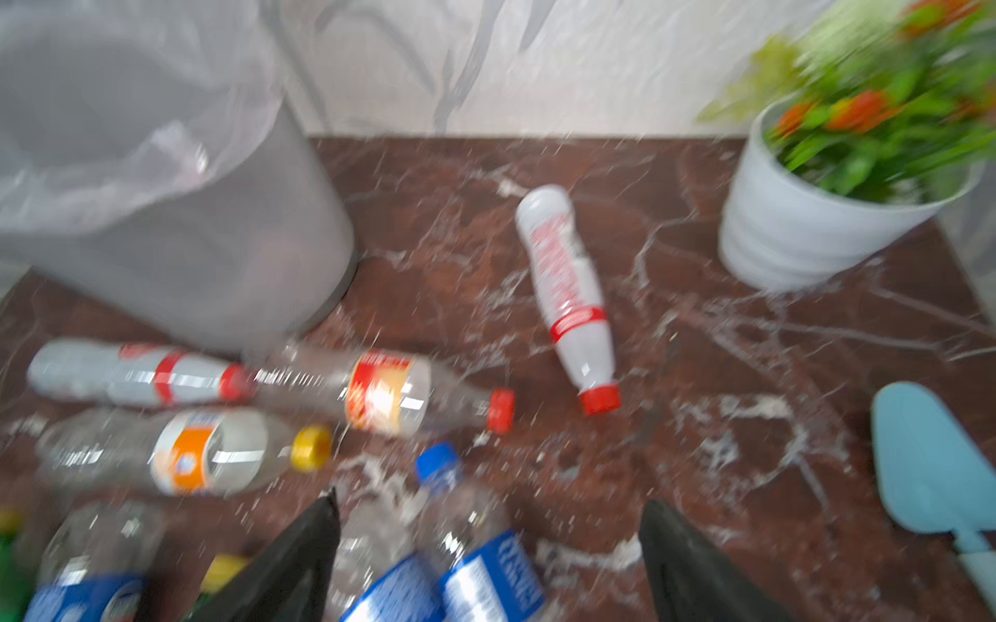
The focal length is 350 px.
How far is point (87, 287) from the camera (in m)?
0.263
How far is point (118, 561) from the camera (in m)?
0.261
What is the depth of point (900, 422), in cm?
24.8
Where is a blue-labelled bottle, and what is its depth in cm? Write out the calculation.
Position in the image: (468, 542)
Edge pixels: (426, 559), (509, 522)
Apparent span = √((509 − 426)² + (559 − 522)²) = 91 px
Actual span ≈ 5.7 cm
Distance from the camera = focal length × actual span ÷ apparent span = 350 × 5.7 ÷ 91 = 21.9 cm
